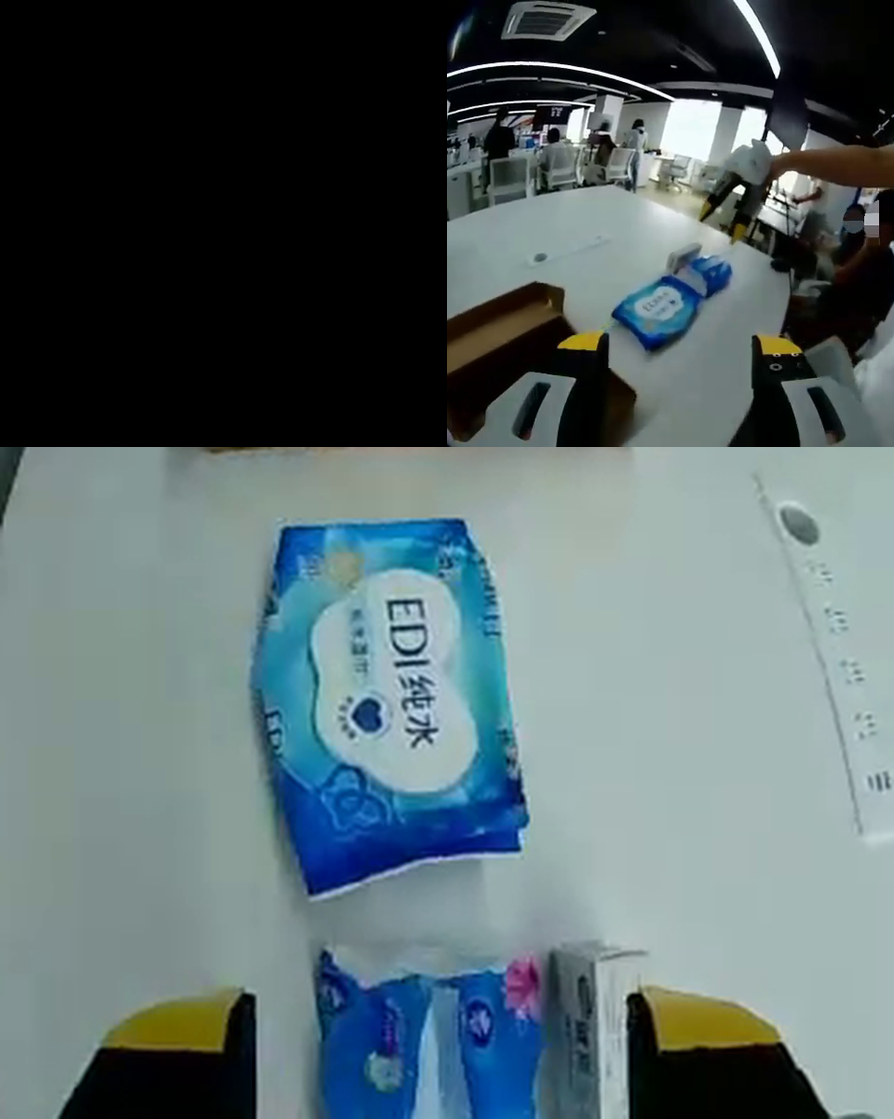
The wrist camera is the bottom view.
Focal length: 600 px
(1) Say which is more distant from the camera: the blue tissue pack @ <431, 1095> or the white table @ <693, 829>. Tell me briefly.
Solution: Probably the white table.
(2) Distance of the white power strip @ <833, 662> from the lens? Tell me briefly.
Solution: Looks like 14.6 inches.
(3) Which one's nearer, the small white carton @ <590, 1103> or the surface at <878, 763>? Tell me briefly.
Solution: That would be the small white carton @ <590, 1103>.
(4) Less than 8.2 inches between the lens and the blue wipes pack @ <382, 704>? Reply YES or NO.
Solution: NO
